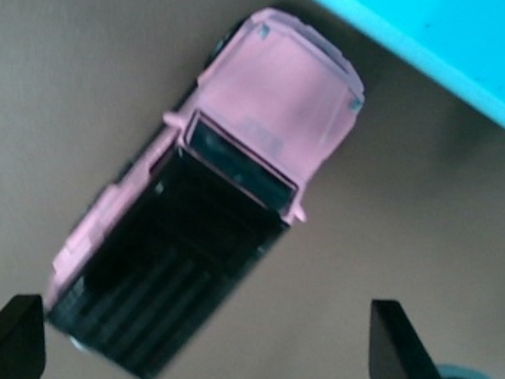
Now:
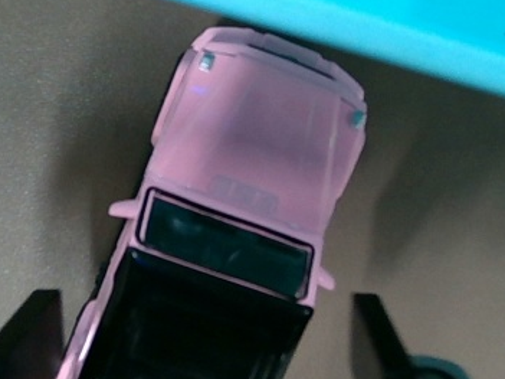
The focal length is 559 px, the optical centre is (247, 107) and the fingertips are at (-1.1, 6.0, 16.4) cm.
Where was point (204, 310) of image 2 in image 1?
[219, 203]
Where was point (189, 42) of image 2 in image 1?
[248, 14]
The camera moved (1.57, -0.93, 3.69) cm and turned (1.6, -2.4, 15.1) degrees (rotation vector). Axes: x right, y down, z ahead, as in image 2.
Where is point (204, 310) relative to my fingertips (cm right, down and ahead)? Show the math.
Match in image 1: (219, 203)
Lens distortion: small
Corrected for the turn = (219, 203) rotated by (-1.6, 2.4, -15.1) degrees = (270, 220)
Shift in y = 220 - 310 = -90 px
Pixels from centre = 220 - 107 = 113 px
Depth = (focal length · move down - pixels from centre · move ahead) / shift = (559 · (-0.93) - 113 · 3.69) / (-90) = (-519.87 - 416.97) / (-90) = -936.84 / (-90) = 10.4 cm
Right of the camera = (x - centre x) · depth / focal length = (204 - 247) · 10.4 / 559 = -0.8 cm
Down from the camera = (y - centre y) · depth / focal length = (310 - 107) · 10.4 / 559 = 3.8 cm
From the fingertips = (right, down, depth) - fingertips = (-0.8, 3.8, 10.4) - (-1.1, 6.0, 16.4) = (0.3, -2.2, -6.0) cm
Between the fingers? no
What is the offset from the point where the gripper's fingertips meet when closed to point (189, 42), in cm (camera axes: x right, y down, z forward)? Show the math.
Match in image 1: (248, 14)
Lens distortion: small
Corrected for the turn = (248, 14) rotated by (-1.6, 2.4, -15.1) degrees = (249, 30)
Shift in x = 249 - 189 = 60 px
Pixels from centre = 249 - 247 = 2 px
Depth = (focal length · move right - pixels from centre · move ahead) / shift = (559 · 1.57 - 2 · 3.69) / 60 = (877.63 - 7.38) / 60 = 870.25 / 60 = 14.5 cm
Right of the camera = (x - centre x) · depth / focal length = (189 - 247) · 14.5 / 559 = -1.5 cm
Down from the camera = (y - centre y) · depth / focal length = (42 - 107) · 14.5 / 559 = -1.7 cm
From the fingertips = (right, down, depth) - fingertips = (-1.5, -1.7, 14.5) - (-1.1, 6.0, 16.4) = (-0.4, -7.7, -1.9) cm
Between the fingers? no
